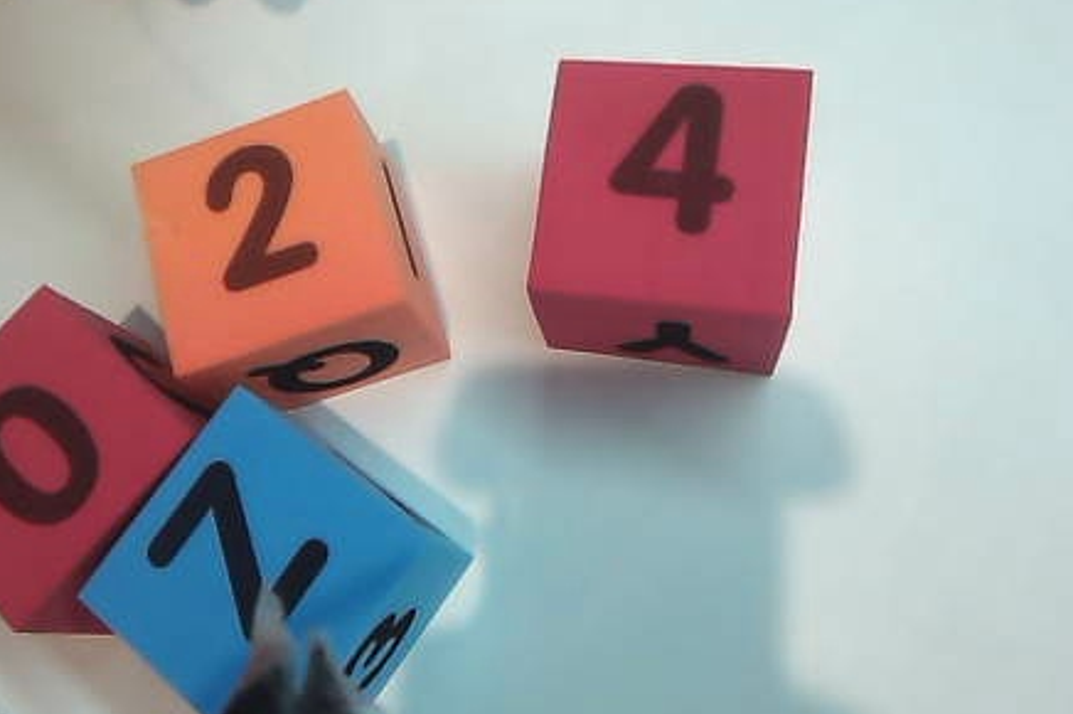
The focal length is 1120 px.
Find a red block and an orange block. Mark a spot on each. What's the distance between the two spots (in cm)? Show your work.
Red block: at (33, 456), depth ~ 22.9 cm
Orange block: at (296, 296), depth ~ 22.6 cm
Gap in the image plane ~ 6.3 cm
Depth gap = 22.9 - 22.6 = 0.3 cm
Straight-line distance = sqrt(gap in the image plane**2 + depth gap**2) = sqrt(6.3**2 + 0.3**2) = 6.3 cm
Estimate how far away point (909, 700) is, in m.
0.22
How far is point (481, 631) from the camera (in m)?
0.24
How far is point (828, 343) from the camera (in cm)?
24.9
